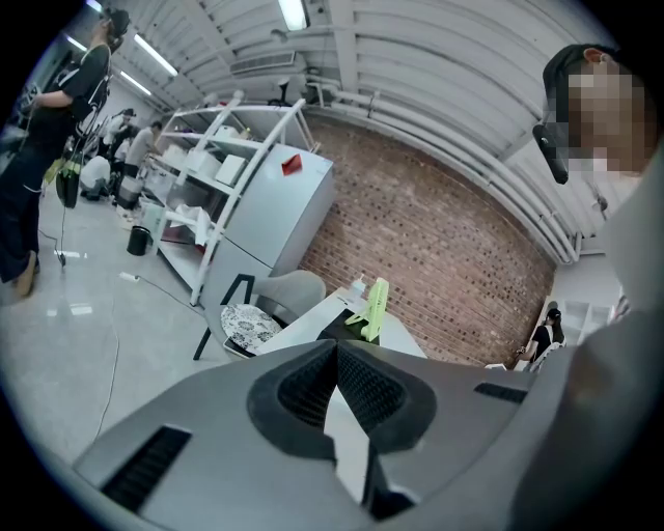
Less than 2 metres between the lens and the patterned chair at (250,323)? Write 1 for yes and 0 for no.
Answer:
1
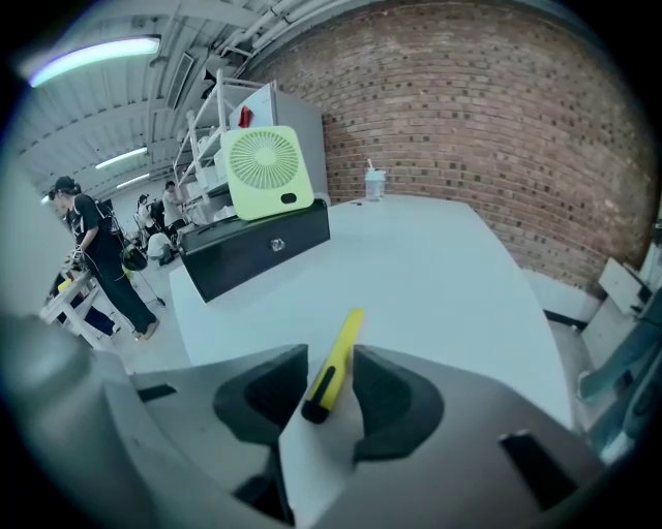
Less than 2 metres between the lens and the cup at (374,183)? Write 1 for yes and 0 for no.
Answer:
1
